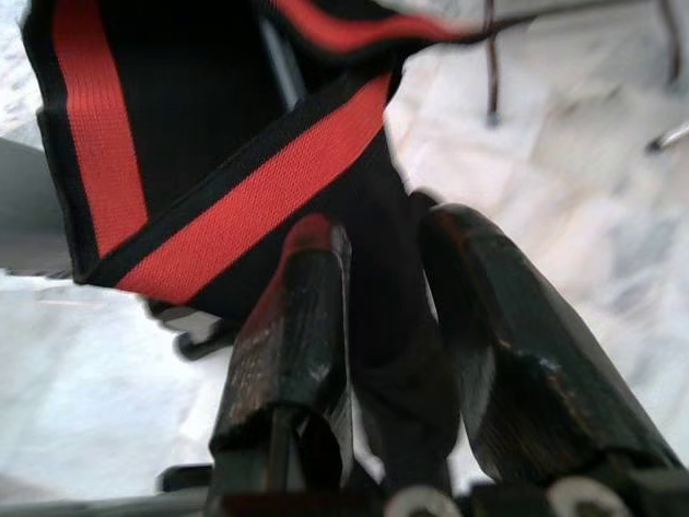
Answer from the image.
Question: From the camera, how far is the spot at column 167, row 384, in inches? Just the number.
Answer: 32.8

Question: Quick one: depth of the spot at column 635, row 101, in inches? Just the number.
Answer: 40.1

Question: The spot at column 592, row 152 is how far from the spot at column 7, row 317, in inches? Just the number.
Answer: 51.0

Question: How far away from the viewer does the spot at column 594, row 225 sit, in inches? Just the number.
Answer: 35.9

